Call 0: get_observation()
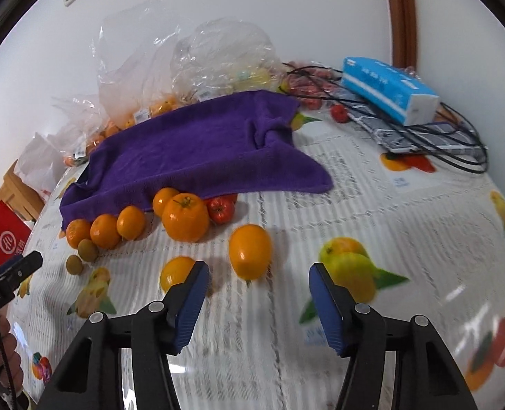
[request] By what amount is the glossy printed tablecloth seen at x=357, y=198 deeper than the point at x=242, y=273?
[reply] 4.0 cm
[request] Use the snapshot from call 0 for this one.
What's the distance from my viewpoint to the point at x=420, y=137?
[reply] 19.6 cm
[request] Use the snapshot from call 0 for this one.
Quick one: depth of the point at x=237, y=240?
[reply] 15.0 cm
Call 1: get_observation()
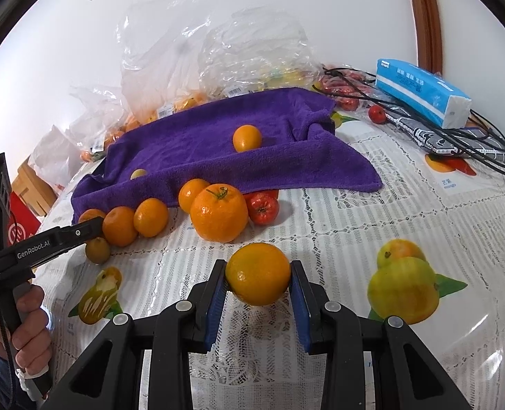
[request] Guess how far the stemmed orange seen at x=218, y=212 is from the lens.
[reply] 14.2 cm
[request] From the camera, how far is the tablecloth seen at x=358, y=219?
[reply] 14.8 cm
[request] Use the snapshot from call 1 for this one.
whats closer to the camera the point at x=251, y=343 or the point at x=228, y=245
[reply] The point at x=251, y=343
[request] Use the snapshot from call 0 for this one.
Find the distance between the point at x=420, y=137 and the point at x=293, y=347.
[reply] 26.9 cm
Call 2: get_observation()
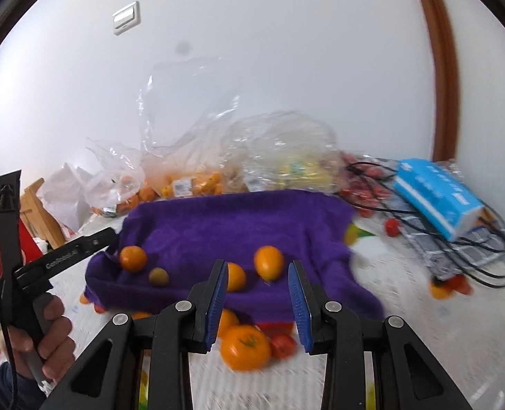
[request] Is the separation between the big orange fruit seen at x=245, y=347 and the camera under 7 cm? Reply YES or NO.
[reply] NO
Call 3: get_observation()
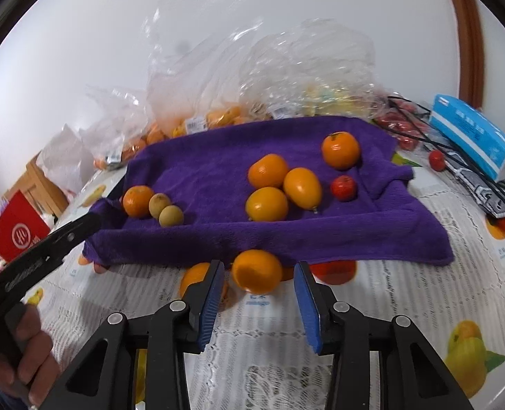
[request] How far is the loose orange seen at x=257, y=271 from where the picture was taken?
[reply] 13.1 cm
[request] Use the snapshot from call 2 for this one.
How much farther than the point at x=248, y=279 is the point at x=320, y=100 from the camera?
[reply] 18.5 cm
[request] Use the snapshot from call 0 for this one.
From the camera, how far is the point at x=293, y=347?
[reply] 11.2 cm
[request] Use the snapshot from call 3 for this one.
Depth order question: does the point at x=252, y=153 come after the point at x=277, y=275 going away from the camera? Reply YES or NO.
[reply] YES
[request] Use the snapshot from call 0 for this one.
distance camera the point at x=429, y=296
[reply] 10.6 cm
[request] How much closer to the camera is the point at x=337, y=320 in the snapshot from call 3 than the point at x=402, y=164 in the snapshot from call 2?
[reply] 22.1 cm
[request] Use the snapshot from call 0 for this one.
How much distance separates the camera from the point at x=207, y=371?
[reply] 10.9 cm
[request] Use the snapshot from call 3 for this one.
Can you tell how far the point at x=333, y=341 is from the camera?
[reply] 6.0 cm
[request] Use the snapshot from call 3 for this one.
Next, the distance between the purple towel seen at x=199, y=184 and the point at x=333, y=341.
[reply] 23.2 cm
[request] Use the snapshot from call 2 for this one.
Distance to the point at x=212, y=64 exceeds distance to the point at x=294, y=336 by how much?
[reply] 13.4 cm
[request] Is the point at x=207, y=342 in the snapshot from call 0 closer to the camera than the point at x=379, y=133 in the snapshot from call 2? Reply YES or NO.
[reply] YES
